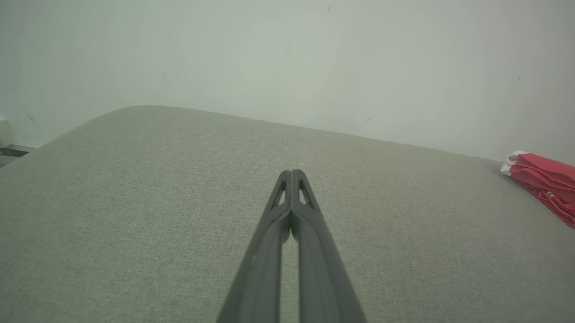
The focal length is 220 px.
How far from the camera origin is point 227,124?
1.372ft

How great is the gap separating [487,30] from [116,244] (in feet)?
2.797

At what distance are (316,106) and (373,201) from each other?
41.4cm

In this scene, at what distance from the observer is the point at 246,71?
1.917 feet

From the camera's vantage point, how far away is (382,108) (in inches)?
24.84

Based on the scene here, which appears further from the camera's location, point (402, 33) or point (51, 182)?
point (402, 33)

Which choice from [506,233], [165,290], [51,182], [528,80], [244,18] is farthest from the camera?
[528,80]

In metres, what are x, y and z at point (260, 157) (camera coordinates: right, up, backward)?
(-0.041, 0.019, -0.324)

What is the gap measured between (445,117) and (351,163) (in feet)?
1.586

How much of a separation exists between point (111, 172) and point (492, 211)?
1.733ft

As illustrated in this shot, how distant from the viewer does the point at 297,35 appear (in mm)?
541

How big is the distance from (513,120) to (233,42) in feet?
2.810

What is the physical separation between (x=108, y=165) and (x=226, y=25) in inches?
17.69

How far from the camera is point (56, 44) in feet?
1.797

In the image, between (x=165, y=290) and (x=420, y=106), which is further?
(x=420, y=106)

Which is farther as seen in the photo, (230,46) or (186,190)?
(230,46)

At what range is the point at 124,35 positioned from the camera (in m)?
0.541

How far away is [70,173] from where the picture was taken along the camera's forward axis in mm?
249

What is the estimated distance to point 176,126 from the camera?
37.9cm

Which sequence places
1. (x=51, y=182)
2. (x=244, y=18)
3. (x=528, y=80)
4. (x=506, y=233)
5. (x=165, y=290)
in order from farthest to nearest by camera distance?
(x=528, y=80), (x=244, y=18), (x=506, y=233), (x=51, y=182), (x=165, y=290)

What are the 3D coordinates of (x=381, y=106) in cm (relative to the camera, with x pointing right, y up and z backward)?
(27.3, 18.7, -62.8)

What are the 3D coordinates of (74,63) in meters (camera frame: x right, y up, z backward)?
(-0.594, 0.300, -0.572)

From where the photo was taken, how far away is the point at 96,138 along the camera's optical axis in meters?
0.322
